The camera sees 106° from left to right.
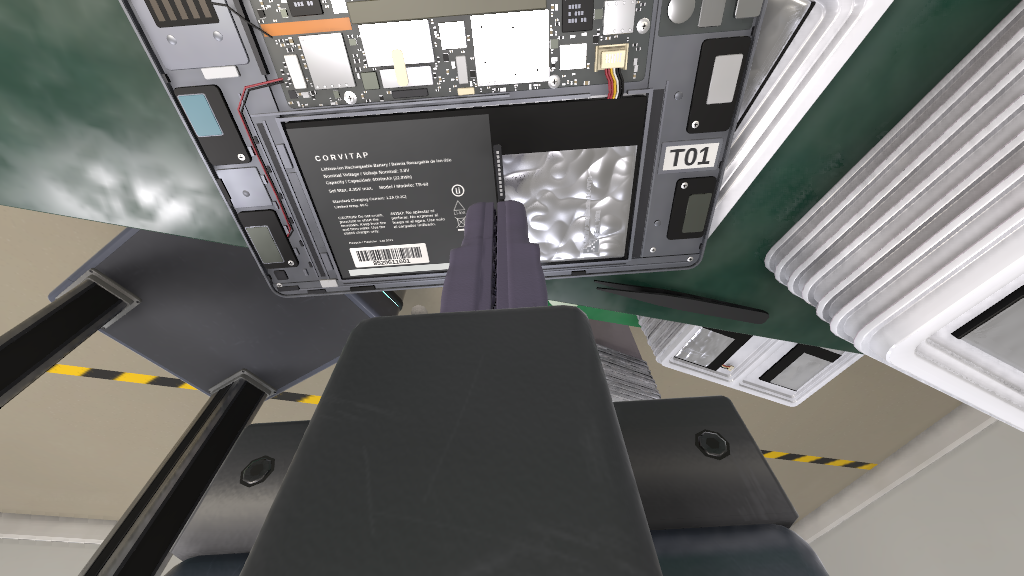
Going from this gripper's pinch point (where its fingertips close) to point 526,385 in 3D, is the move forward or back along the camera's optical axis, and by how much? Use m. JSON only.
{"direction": "back", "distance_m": 0.126}

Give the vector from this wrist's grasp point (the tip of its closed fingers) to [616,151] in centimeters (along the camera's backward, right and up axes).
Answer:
(-1.3, 5.4, 3.4)

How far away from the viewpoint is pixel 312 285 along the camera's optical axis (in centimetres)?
21.8

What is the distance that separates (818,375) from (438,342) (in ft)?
2.573

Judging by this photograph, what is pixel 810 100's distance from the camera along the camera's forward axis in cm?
17.5

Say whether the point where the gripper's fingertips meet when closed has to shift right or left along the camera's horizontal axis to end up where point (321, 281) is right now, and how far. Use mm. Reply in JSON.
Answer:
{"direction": "left", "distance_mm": 99}

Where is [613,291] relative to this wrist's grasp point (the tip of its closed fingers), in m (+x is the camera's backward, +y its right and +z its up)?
(-0.073, 0.068, -0.031)

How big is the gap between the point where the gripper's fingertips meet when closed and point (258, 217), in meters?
0.122

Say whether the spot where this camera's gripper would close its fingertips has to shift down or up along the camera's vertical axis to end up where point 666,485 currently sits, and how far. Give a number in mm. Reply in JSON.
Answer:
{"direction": "down", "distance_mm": 56}

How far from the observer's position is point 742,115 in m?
0.184

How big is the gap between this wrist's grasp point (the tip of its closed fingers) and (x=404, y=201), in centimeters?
5.4

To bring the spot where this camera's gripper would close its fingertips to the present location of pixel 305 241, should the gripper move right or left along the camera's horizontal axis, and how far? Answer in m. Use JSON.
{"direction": "left", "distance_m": 0.101}

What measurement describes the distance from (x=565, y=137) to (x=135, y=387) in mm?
1848

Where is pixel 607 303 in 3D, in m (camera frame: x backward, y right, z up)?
(-0.255, 0.062, -0.010)

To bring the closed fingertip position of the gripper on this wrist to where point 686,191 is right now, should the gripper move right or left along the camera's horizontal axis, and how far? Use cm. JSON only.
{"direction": "right", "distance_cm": 9.1}

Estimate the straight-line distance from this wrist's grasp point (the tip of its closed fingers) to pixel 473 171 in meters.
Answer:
0.033

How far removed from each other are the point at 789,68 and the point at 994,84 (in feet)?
0.270

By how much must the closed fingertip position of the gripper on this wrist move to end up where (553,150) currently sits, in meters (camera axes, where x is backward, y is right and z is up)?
(-0.012, 0.025, 0.034)

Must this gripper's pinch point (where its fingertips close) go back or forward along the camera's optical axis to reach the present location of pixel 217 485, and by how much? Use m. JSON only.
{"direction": "back", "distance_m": 0.109}

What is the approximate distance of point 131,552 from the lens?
0.662 metres
